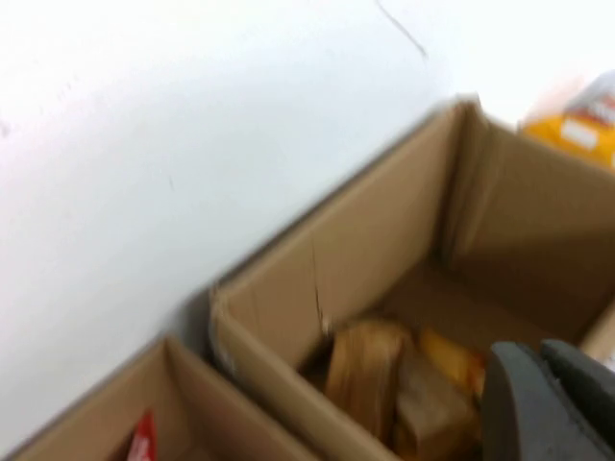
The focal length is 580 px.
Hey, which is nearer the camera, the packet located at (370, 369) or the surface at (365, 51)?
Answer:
the surface at (365, 51)
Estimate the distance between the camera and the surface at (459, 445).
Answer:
approx. 44.2 centimeters
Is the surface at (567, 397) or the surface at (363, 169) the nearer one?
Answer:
the surface at (567, 397)
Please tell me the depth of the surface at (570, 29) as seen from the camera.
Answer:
approx. 58.3 centimeters
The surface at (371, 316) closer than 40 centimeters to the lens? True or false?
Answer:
false
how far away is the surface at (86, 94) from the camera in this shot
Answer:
approx. 24.5 centimeters
